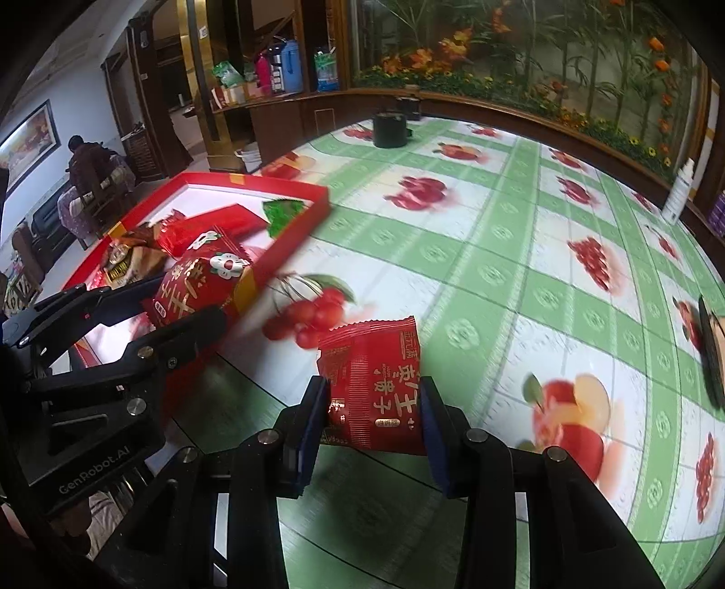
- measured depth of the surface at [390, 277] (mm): 213
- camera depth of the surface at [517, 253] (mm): 227
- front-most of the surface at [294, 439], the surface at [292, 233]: surface at [294, 439]
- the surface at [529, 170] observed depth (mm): 361
